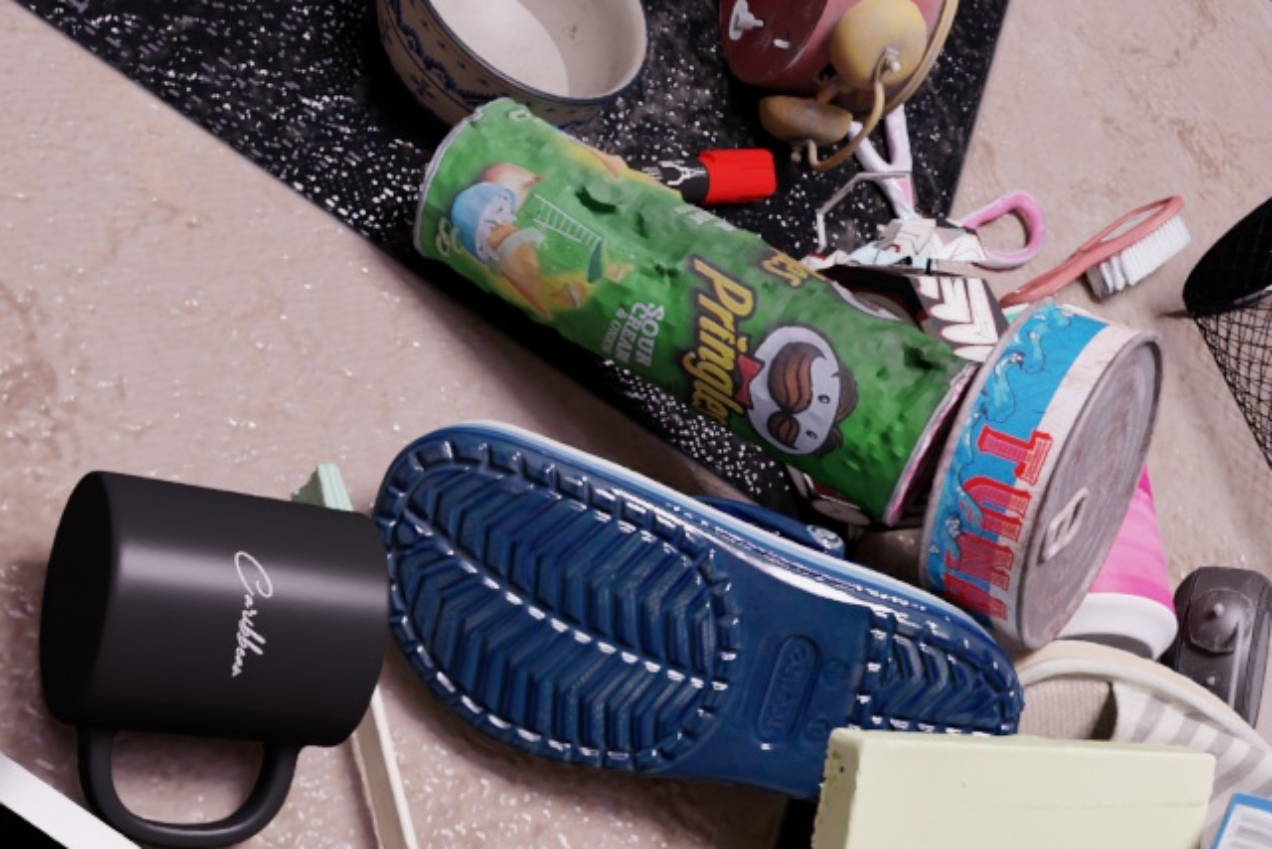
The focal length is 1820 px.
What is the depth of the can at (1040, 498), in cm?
70.7
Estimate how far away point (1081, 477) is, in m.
0.782
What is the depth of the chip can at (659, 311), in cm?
70.4
